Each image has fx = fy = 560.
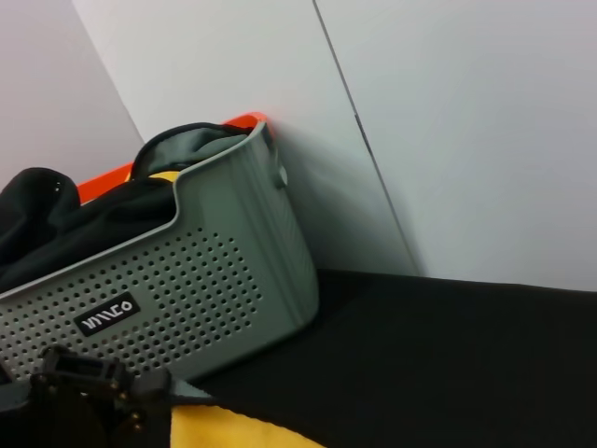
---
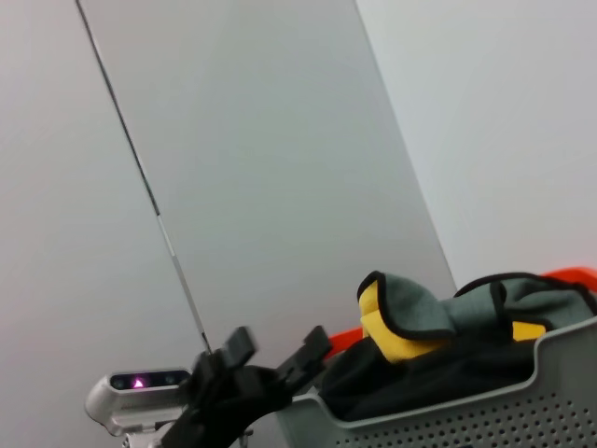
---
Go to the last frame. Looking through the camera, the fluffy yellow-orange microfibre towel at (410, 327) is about 57 cm away.
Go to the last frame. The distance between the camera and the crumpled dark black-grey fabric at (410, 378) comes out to 54 cm.
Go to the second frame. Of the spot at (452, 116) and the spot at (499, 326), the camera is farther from the spot at (452, 116).
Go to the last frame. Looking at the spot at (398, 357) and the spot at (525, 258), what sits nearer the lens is the spot at (398, 357).
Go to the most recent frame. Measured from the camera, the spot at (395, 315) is 57 cm away.
